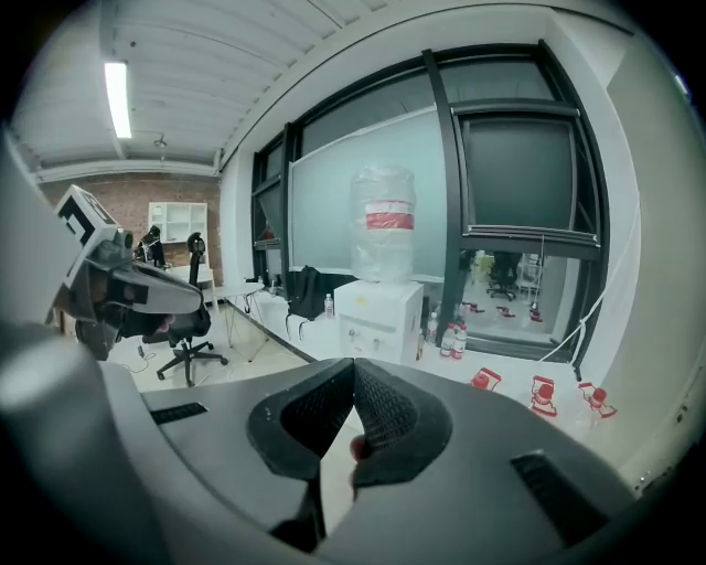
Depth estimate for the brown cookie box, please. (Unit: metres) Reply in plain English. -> No brown cookie box in view, so I can't say.
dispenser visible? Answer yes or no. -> yes
